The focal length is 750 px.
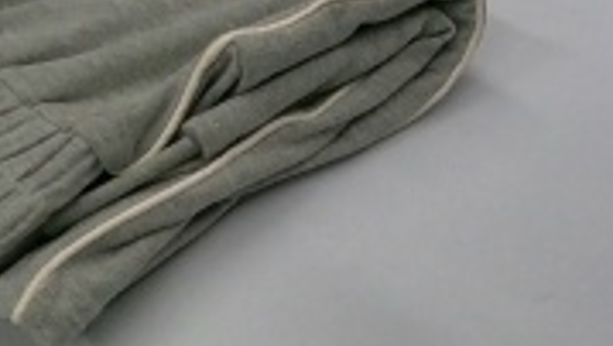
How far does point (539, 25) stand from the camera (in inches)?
11.33

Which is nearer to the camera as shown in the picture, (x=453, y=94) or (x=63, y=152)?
(x=63, y=152)

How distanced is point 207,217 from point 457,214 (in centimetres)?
7.7

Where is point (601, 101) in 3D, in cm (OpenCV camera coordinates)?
(9.7, -2.4, 25.9)

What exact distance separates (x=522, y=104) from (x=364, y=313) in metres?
0.097

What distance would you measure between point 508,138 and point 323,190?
6.3 cm

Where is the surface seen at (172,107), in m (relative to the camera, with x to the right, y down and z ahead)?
(-0.042, -0.020, 0.232)

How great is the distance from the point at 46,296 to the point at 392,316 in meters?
0.096

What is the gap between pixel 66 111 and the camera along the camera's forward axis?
9.44 inches

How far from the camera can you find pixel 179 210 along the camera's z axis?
0.217 metres

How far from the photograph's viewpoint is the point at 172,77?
0.788 feet

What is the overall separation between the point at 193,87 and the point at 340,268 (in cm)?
7.1

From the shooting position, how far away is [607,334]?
20.2 centimetres

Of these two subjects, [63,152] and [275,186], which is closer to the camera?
[63,152]

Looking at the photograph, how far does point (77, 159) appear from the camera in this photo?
0.220 meters

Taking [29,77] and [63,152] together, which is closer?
[63,152]

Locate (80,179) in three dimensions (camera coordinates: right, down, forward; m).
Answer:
(-0.068, 0.002, 0.217)

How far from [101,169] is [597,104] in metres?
0.164

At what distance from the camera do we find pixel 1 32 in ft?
0.882

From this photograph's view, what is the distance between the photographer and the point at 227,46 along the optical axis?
0.741ft

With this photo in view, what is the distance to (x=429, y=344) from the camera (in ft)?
0.673
